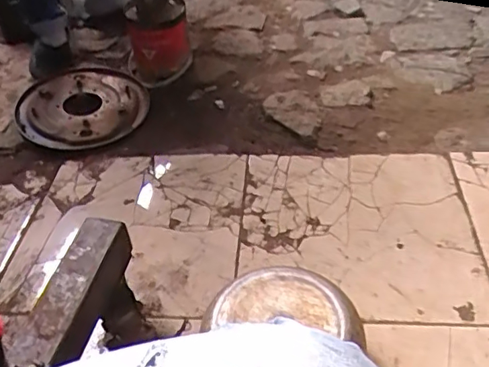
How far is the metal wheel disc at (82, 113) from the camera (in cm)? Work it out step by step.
Opposite edges: (14, 119), (150, 98)
True span: about 30.7 cm
Apparent span = sqrt((150 - 14)^2 + (119 - 98)^2) = 138 px
Focal length: about 520 px
Depth = focal length * true span / apparent span = 520 * 30.7 / 138 = 115.7 cm
